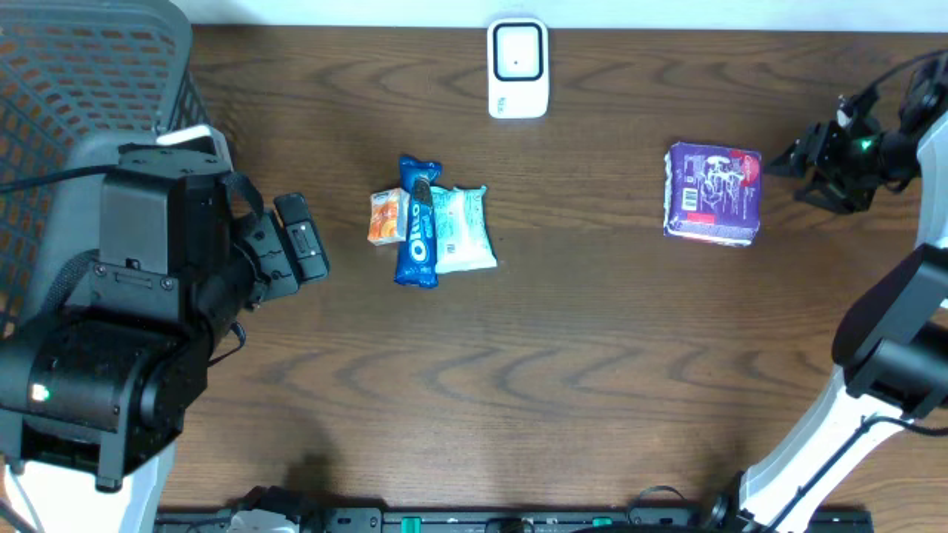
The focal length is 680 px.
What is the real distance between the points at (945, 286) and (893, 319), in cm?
4.2
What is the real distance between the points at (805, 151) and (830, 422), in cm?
33.3
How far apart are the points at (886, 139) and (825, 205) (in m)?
0.124
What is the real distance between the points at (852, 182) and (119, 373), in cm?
74.5
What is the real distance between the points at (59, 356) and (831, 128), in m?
0.774
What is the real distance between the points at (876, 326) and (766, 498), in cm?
22.6
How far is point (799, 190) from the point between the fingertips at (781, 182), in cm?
2.7
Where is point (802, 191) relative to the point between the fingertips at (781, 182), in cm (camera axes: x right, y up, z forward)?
2.5, -1.2, -0.2
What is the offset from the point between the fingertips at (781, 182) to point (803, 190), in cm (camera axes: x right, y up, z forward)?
2.7, -1.0, -0.3
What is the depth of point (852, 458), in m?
0.596
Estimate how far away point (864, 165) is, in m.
0.726
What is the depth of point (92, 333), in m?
0.327
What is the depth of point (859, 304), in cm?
56.9
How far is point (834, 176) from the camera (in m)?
0.760
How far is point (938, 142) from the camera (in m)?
0.595
